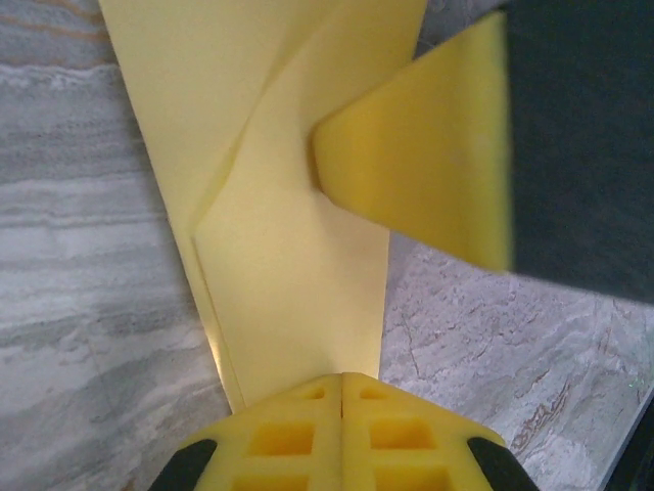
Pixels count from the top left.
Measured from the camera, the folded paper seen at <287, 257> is 3 inches away.
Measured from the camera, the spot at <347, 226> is 4 inches away.
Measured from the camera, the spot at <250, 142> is 3 inches away.
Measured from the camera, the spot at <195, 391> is 3 inches away.
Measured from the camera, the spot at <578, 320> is 7 inches away.
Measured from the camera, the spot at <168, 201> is 3 inches away.
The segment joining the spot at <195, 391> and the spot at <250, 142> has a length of 2 inches.
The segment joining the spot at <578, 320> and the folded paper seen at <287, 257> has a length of 6 inches.
